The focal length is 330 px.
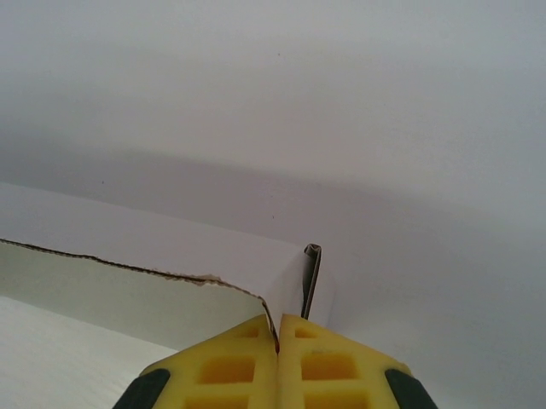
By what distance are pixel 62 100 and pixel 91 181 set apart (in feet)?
0.315

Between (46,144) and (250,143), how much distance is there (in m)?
0.184

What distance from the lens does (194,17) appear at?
0.947 feet

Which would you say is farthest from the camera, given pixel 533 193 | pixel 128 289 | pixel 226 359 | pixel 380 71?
pixel 380 71

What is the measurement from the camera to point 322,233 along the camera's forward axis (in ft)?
0.662

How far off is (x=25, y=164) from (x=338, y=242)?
26.9 cm

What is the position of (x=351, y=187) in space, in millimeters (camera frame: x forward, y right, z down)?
(207, 47, -10)

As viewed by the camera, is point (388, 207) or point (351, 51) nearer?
point (388, 207)

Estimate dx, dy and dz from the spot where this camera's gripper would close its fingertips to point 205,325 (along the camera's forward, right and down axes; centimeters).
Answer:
(5.0, -3.1, 1.7)

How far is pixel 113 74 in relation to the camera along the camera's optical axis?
289 millimetres

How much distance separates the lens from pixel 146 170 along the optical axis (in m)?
0.248

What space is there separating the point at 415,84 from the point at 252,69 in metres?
0.118

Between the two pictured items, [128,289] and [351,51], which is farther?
[351,51]

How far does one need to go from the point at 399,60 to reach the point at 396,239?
0.411 ft

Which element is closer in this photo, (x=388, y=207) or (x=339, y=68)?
(x=388, y=207)

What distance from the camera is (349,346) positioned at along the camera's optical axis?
7.3 cm

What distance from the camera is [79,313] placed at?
162 millimetres

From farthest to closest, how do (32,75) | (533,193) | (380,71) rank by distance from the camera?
(32,75), (380,71), (533,193)

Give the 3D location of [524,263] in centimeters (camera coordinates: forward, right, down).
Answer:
(17.2, 13.0, 3.1)

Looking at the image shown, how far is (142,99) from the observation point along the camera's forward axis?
27.2 cm

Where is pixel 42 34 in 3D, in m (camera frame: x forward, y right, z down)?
(0.333, -0.234, -0.171)

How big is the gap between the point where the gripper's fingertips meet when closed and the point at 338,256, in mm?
108

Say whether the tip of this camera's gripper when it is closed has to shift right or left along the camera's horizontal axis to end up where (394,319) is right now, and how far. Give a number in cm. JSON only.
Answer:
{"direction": "right", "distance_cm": 6.3}

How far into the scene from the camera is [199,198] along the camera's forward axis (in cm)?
23.0

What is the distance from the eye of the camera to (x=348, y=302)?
7.34 inches

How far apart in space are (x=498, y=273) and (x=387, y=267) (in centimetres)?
5.6

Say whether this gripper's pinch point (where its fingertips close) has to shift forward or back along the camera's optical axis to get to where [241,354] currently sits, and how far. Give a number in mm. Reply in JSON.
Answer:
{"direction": "back", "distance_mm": 23}
